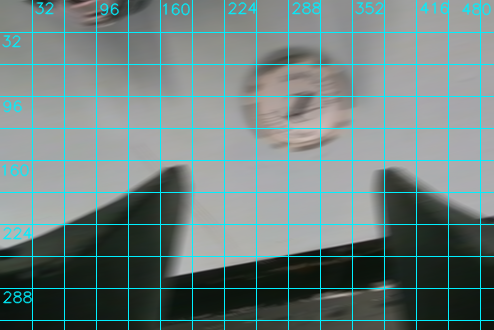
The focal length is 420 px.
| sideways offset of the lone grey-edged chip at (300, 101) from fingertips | Right by 0.9 centimeters |
